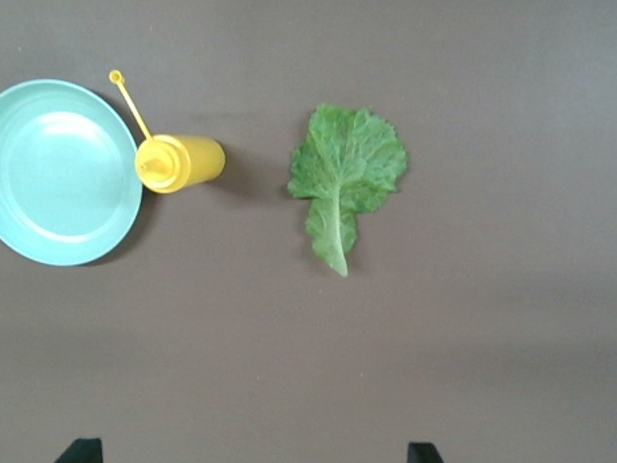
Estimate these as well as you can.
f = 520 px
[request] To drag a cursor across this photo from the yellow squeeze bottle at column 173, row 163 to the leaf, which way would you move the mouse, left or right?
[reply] right
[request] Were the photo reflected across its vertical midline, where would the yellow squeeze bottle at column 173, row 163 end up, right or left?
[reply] right
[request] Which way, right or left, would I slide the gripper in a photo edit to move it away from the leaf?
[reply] left
